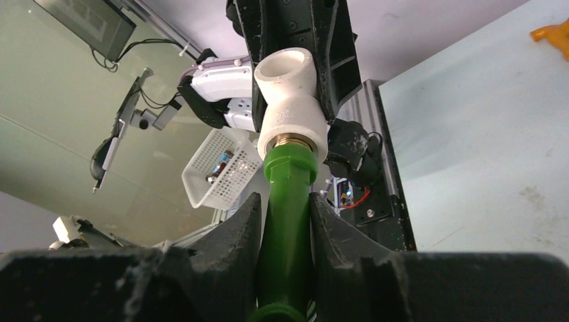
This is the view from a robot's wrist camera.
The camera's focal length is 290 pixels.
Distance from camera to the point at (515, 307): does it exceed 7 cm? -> no
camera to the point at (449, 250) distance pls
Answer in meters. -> 0.414 m from the camera.
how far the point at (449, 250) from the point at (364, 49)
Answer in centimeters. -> It's about 50.3 cm.
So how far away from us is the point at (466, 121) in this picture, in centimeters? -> 50.8 cm.
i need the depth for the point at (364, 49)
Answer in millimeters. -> The depth is 708 mm.
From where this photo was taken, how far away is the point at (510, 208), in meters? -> Depth: 0.390 m.
